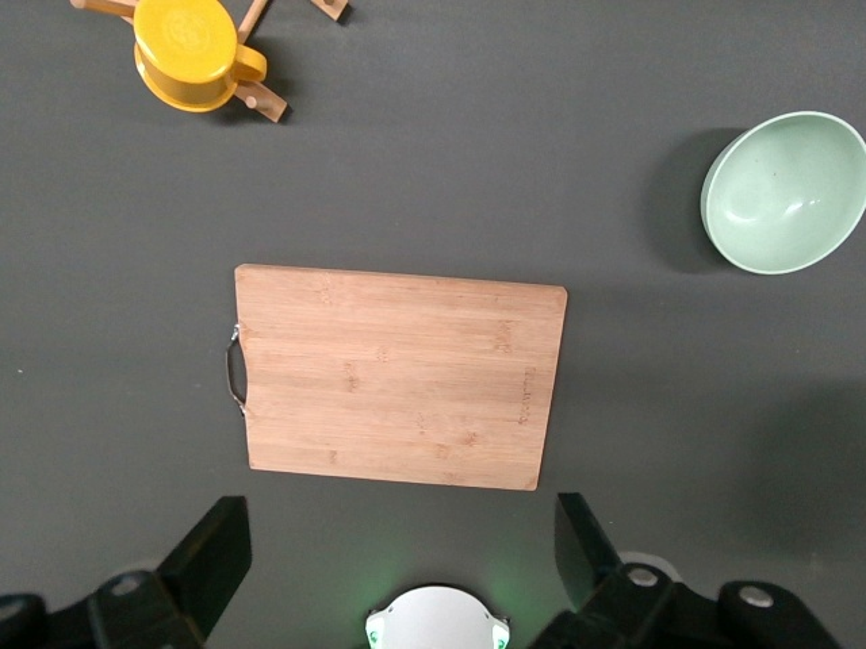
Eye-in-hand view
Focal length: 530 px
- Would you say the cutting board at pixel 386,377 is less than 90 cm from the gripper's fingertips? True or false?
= True
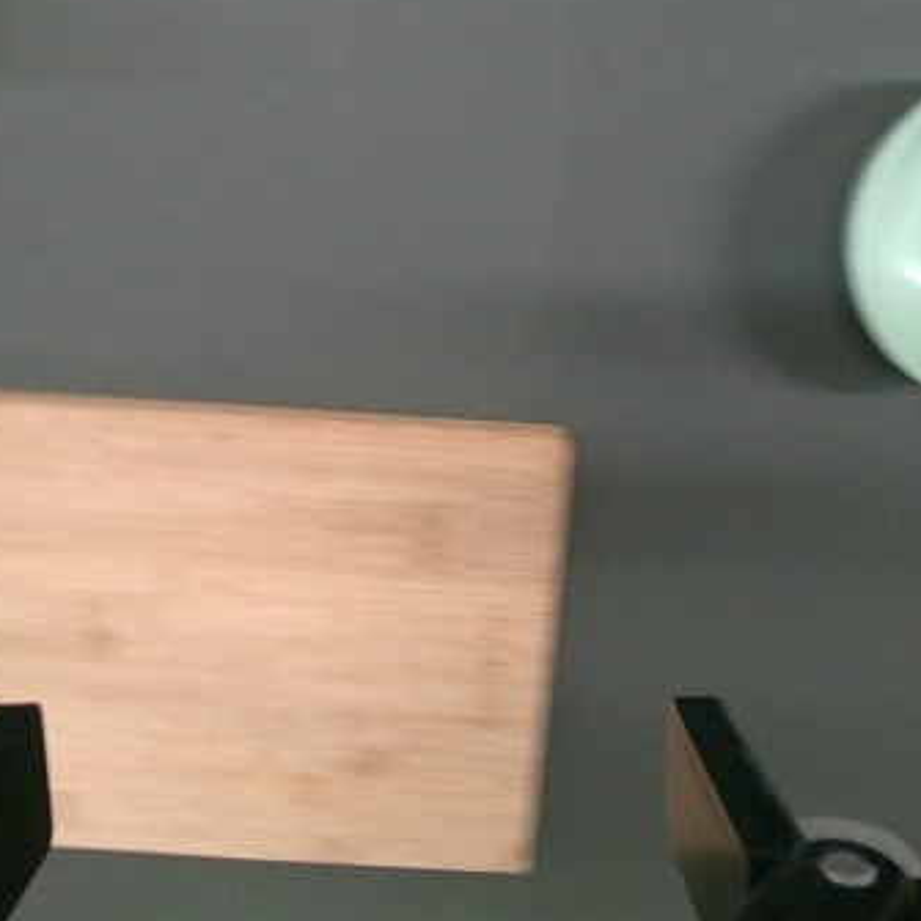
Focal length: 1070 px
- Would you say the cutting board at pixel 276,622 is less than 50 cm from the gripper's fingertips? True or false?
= True
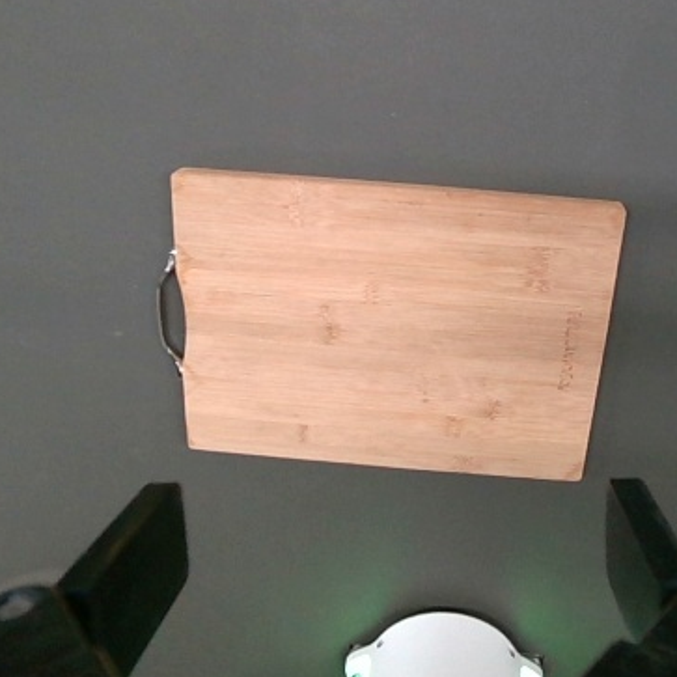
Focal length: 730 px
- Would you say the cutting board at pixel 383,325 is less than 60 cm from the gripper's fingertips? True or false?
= True
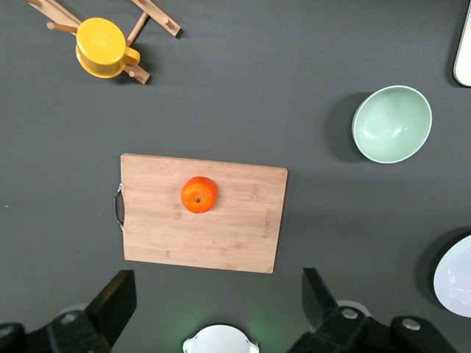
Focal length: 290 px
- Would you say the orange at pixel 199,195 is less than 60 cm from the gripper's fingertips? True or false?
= True
